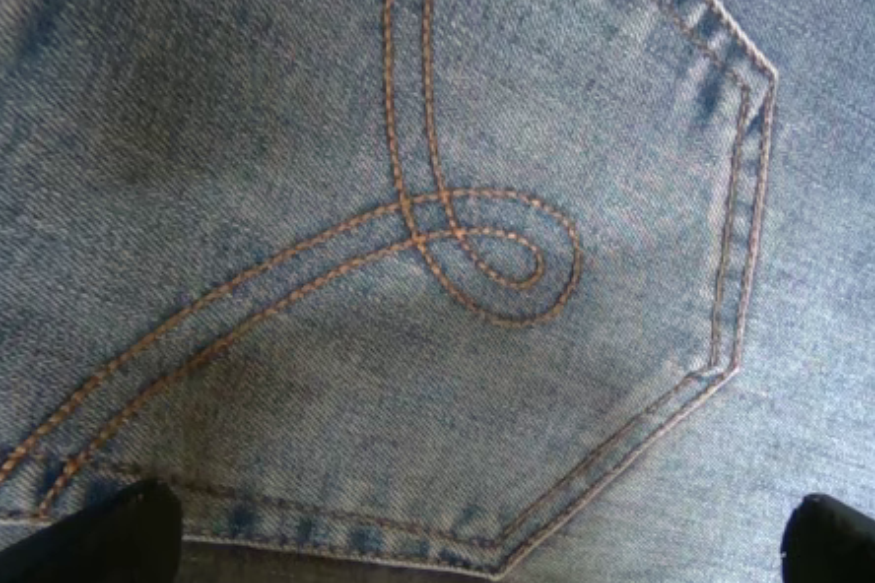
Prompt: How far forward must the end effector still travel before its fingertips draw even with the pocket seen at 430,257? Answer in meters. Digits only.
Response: 0.038

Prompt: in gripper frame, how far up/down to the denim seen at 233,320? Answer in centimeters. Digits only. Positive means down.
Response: -2.1

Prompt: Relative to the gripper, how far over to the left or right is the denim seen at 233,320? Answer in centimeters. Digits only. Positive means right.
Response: -4.2

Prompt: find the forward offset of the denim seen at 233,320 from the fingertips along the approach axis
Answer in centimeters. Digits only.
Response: 2.4

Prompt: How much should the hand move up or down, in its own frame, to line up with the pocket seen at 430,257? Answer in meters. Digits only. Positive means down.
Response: -0.026

